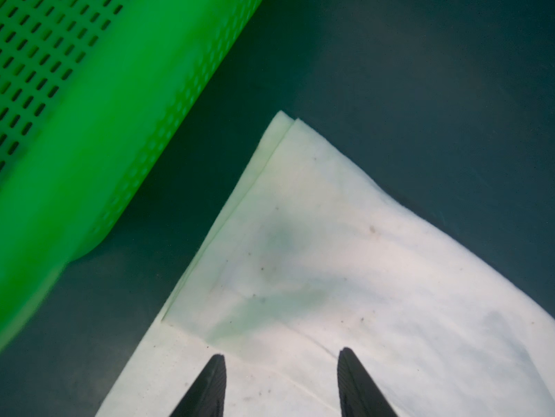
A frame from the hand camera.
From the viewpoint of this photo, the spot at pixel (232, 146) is 15 centimetres away.
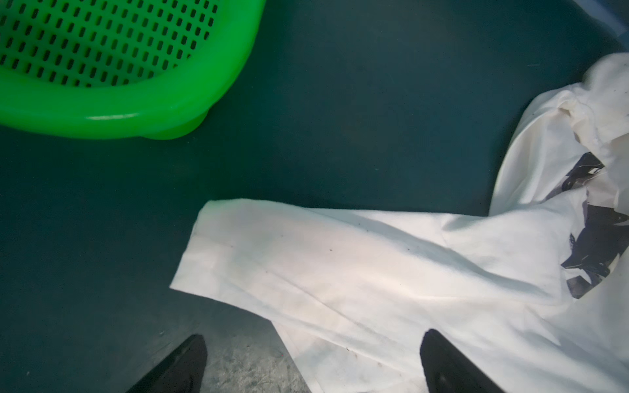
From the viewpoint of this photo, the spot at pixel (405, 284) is 20 centimetres away.
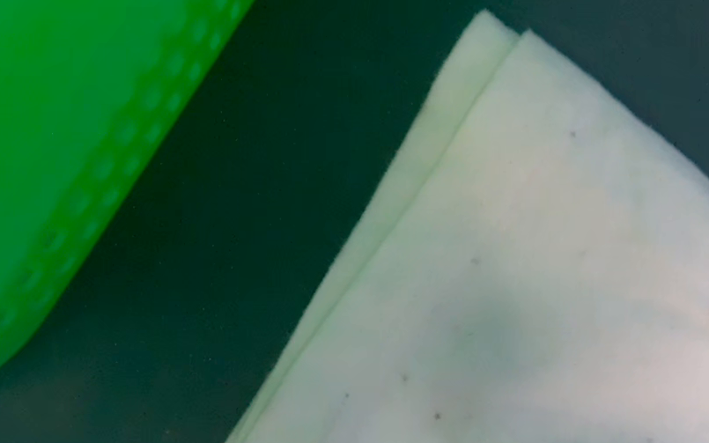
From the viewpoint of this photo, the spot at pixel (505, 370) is 14 centimetres away.
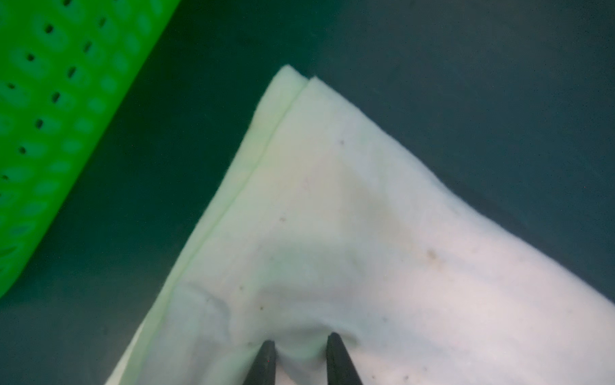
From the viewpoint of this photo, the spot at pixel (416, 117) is 11 centimetres away.
